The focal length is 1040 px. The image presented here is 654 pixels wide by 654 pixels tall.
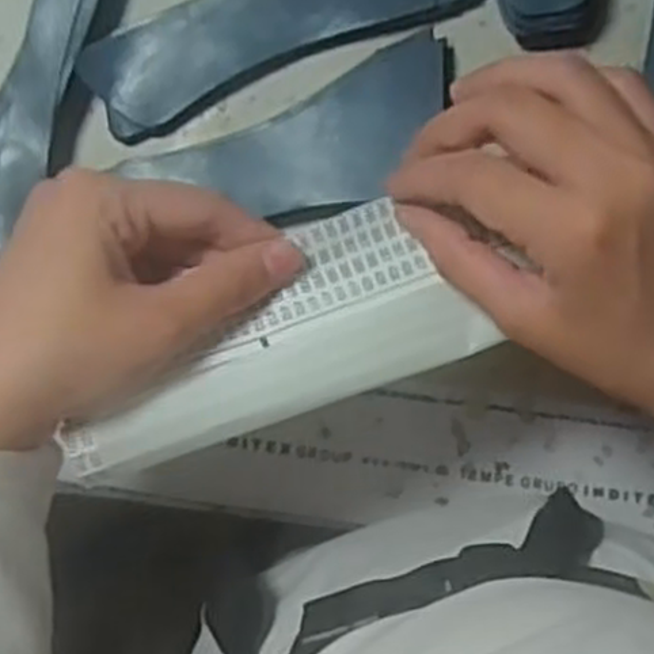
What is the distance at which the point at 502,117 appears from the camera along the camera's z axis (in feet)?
1.020

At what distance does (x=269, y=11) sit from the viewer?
463 mm

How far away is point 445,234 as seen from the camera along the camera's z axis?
0.339m

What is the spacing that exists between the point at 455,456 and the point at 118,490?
151mm

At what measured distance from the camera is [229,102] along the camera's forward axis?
0.473m

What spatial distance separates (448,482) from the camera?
45.0 cm

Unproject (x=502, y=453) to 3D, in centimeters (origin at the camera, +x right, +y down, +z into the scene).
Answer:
(7.8, 5.6, 44.9)

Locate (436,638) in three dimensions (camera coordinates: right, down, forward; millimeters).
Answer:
(31, 88, 284)

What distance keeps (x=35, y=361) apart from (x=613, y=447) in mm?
257

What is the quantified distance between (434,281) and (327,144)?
12.6 cm

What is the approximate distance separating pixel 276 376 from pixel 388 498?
13.1 centimetres

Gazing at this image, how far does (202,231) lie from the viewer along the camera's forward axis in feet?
1.112

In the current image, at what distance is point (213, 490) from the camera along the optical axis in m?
0.462

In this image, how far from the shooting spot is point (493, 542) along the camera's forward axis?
1.160 ft

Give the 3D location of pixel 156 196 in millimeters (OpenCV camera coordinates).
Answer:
(-52, -40, 329)

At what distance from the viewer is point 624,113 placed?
12.24 inches
